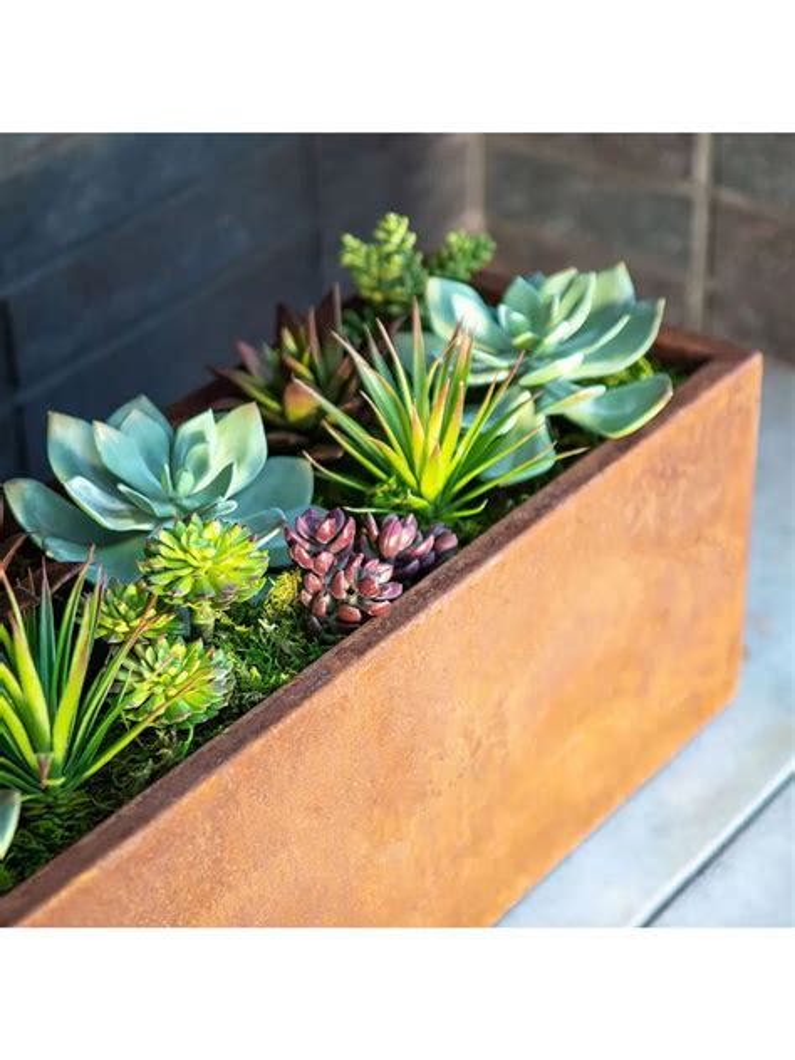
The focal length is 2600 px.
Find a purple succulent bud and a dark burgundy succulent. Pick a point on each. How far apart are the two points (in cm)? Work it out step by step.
Purple succulent bud: pixel (406, 545), depth ≈ 181.6 cm
Dark burgundy succulent: pixel (348, 596), depth ≈ 178.9 cm
Offset across the image ≈ 5.3 cm
Depth offset = 181.6 − 178.9 = 2.7 cm
Total distance = √(offset across the image² + depth offset²) = √(5.3² + 2.7²) = 5.9 cm
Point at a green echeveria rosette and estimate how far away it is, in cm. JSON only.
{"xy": [205, 567], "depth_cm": 171.5}
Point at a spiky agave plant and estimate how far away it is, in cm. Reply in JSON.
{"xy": [426, 431], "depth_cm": 186.7}
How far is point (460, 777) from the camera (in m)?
1.918
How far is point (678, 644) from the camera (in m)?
2.149
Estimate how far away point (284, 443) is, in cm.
194.1
